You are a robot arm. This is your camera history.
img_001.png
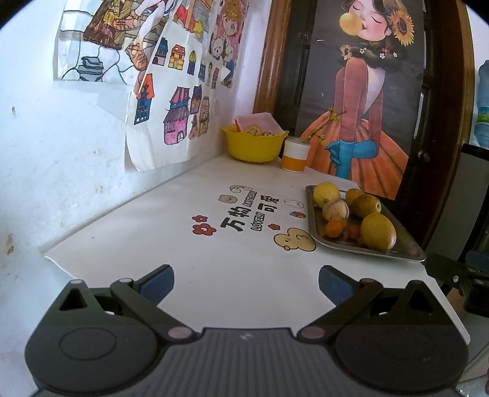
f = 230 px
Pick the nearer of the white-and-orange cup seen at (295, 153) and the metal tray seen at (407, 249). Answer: The metal tray
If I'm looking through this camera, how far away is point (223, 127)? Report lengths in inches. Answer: 27.6 inches
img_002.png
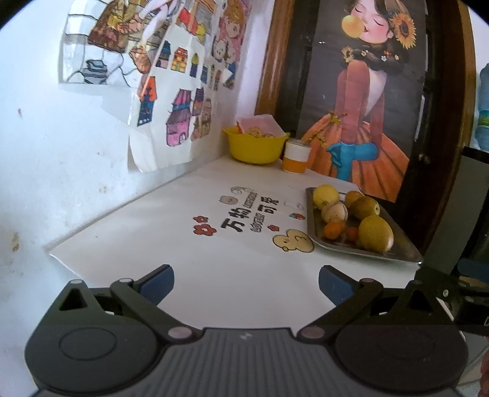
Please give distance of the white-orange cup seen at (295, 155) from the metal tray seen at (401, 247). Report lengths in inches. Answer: 16.9 inches
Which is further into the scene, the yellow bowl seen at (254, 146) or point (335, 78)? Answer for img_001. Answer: Point (335, 78)
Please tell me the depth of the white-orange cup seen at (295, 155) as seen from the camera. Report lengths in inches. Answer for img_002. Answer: 26.4 inches
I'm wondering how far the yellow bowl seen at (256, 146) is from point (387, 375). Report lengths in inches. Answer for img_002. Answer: 25.6 inches
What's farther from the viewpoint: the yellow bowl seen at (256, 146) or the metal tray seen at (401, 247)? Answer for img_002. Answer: The yellow bowl
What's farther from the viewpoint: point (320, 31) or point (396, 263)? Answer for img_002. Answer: Point (320, 31)
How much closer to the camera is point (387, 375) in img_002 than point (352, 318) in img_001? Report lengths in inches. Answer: 1.1 inches
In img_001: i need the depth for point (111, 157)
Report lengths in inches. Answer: 10.2 inches
